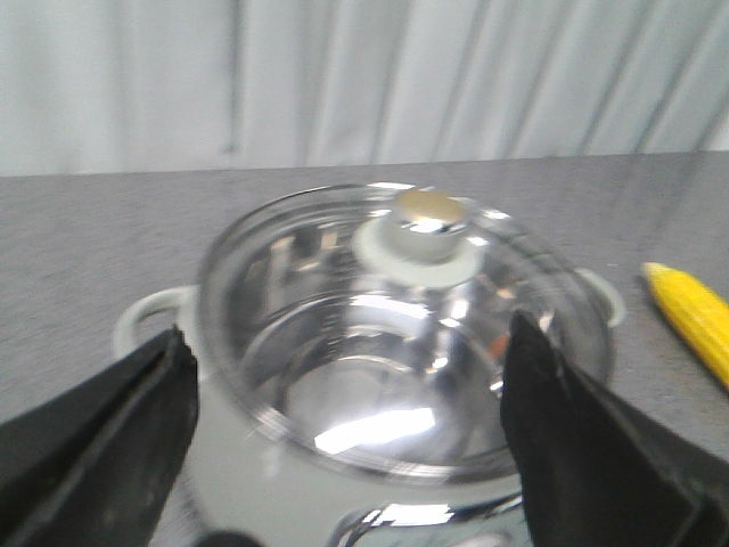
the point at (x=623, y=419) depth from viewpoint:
0.079 meters
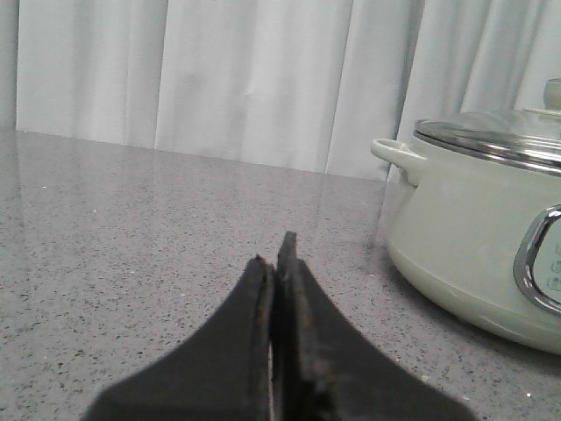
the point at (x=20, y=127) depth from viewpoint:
0.795 meters
